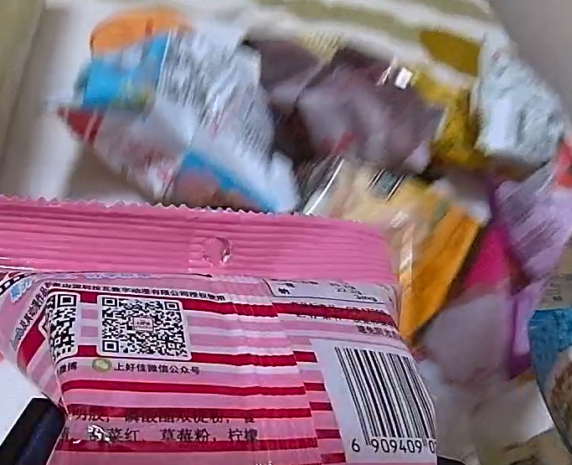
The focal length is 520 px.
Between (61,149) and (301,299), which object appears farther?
(61,149)

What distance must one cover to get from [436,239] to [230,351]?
172 millimetres

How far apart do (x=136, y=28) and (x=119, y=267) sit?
31.4 centimetres

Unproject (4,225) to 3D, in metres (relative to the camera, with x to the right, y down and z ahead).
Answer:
(-0.060, -0.002, 0.100)

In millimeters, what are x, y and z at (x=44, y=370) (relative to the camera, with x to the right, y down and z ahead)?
(-42, 24, 81)

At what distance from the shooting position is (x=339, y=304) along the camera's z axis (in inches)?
4.36

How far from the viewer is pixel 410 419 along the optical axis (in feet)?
0.30

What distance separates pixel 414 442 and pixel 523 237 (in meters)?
0.23

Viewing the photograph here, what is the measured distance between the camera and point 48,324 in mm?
88

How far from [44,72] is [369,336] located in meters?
0.30

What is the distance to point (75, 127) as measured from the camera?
0.23 m

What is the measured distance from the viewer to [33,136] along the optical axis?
279mm

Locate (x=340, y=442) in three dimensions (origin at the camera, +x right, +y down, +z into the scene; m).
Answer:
(0.010, 0.035, 0.082)

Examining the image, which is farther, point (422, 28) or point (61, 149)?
point (422, 28)

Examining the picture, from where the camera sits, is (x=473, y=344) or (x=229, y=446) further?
(x=473, y=344)

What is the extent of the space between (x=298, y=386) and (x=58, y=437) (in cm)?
4.3

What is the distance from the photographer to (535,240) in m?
0.28

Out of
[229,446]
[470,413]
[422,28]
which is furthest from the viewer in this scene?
[422,28]

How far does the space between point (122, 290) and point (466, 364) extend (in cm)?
20.8

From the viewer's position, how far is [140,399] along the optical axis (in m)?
0.08

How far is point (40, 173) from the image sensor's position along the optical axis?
0.27 metres

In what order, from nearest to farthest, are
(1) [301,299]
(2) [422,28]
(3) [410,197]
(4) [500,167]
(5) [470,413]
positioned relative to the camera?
(1) [301,299]
(3) [410,197]
(5) [470,413]
(4) [500,167]
(2) [422,28]

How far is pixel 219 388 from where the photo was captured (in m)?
0.08
